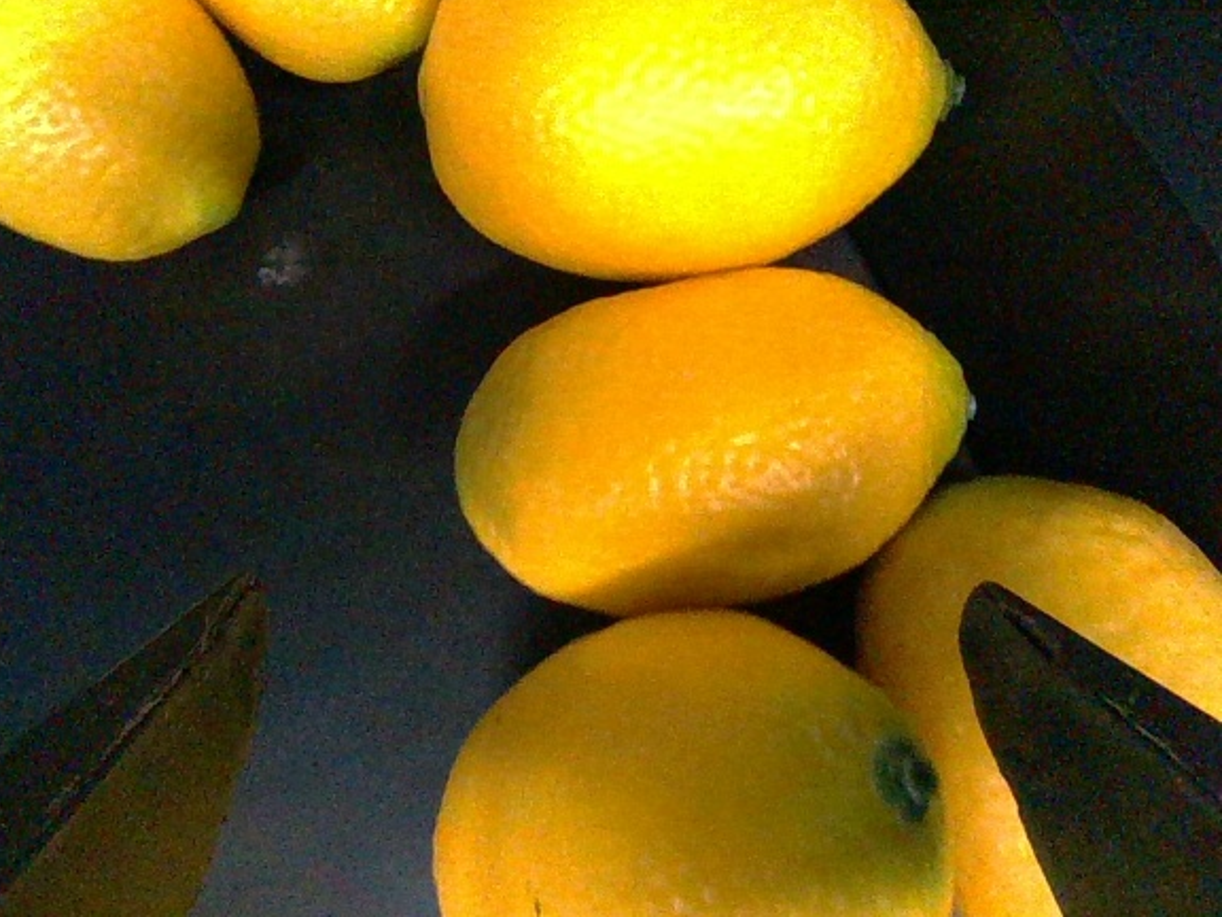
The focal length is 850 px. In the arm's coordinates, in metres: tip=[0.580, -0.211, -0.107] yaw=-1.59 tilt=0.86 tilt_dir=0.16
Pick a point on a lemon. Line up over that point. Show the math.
Lemon: pixel (679, 782)
Spot straight below the gripper: (626, 620)
Gap right in the image ≈ 0.007 m
Gap up in the image ≈ -0.019 m
Image right, in the arm's axes = (cos(yaw), sin(yaw)) = (cos(-1.59), sin(-1.59)) = (-0.019, -1.000)
Image up, in the arm's axes = (-sin(yaw), cos(yaw)) = (1.000, -0.019)
Move = gap right × image right + gap up × image up = 0.007 × (-0.019, -1.000) + (-0.019) × (1.000, -0.019) = (-0.019, -0.007) m
Goal = tip + move = (0.580, -0.211) + (-0.019, -0.007) = (0.561, -0.218) m
Length of the move = √((-0.019)² + (-0.007)²) = 0.02025 m
Lined up already (within 0.02 m)? 0.02025 ≥ 0.02, so no
